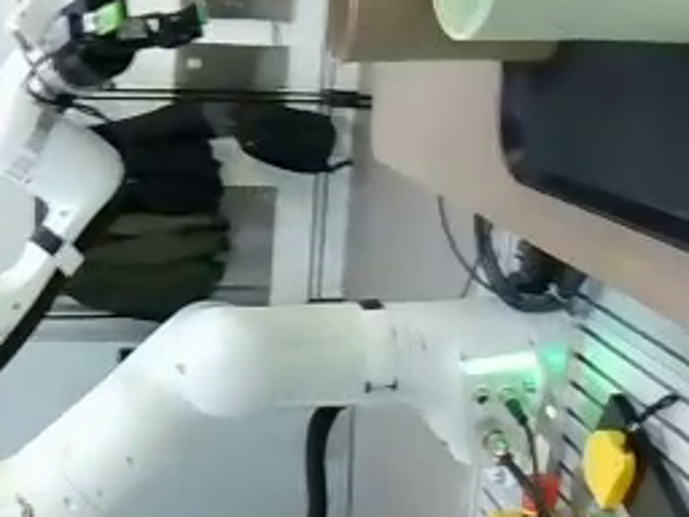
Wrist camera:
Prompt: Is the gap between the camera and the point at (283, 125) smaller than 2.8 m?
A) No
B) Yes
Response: A

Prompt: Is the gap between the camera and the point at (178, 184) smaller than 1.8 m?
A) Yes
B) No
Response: B

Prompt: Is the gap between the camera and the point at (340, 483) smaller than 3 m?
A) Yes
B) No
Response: B

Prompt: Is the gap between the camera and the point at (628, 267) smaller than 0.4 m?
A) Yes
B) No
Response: B

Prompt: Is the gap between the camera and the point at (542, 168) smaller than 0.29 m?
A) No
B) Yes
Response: A

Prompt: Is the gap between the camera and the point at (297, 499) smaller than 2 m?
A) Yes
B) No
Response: B

